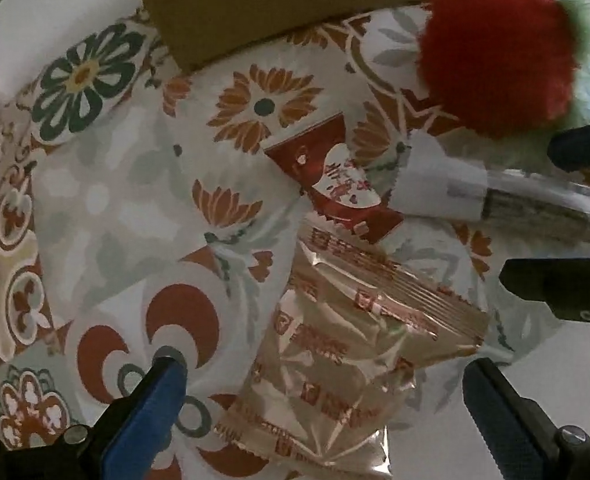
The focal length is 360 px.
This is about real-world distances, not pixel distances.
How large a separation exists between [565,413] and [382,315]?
0.345 ft

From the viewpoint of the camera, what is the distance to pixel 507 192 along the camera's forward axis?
0.120 meters

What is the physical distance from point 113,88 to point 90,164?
0.163 ft

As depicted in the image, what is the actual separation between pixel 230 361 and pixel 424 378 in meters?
0.074

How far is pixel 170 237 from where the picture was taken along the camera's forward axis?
14.7 centimetres

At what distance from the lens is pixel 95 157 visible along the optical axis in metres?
0.165

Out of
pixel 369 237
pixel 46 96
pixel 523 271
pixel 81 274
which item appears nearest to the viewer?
pixel 523 271

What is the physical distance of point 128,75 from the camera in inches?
6.99

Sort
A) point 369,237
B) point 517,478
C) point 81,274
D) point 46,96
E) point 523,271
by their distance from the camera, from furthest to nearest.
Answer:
1. point 46,96
2. point 81,274
3. point 369,237
4. point 523,271
5. point 517,478

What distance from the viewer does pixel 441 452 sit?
0.112 m

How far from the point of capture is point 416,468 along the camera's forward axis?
0.367ft

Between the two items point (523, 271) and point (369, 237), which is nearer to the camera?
point (523, 271)

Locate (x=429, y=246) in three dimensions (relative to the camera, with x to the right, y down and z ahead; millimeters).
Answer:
(53, 2, 134)

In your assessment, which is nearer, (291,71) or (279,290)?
(279,290)

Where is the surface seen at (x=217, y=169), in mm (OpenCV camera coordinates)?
(-34, -31, 153)

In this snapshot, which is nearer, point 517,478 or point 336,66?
point 517,478

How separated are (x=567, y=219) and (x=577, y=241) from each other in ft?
0.062

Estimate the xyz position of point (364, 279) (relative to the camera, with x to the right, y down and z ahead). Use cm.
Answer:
(2.0, 1.2, 10.3)

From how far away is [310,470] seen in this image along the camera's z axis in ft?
0.341

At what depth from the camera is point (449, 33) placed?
0.108 meters

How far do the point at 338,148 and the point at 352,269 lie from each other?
0.048 m

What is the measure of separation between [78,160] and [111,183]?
3.3 cm

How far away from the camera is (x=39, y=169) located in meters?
0.170
